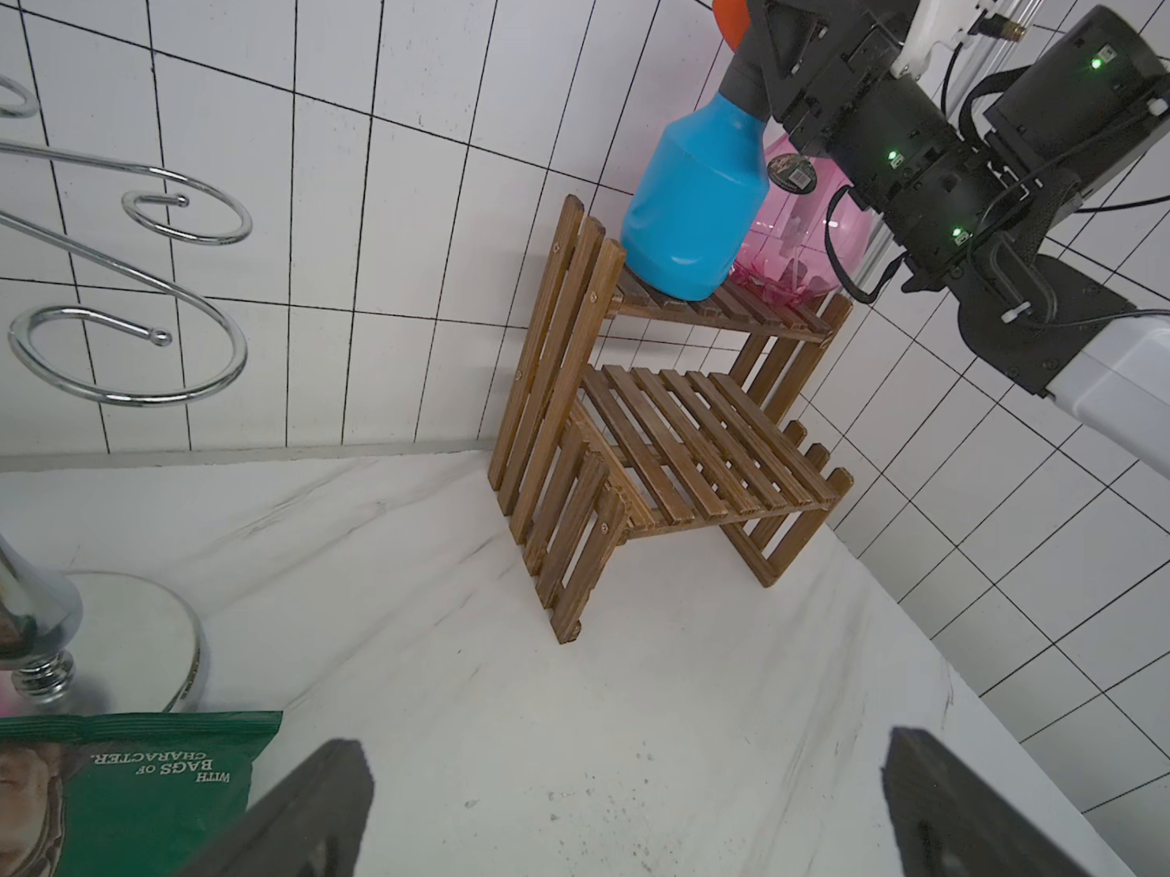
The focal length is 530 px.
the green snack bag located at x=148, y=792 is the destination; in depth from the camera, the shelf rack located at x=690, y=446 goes closer
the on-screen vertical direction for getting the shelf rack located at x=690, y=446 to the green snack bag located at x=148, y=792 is down
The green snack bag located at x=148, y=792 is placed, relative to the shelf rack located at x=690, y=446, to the left in this shot.
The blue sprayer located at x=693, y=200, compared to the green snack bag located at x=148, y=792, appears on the right side in the image.
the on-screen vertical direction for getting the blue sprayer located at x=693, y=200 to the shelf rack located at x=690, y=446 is down
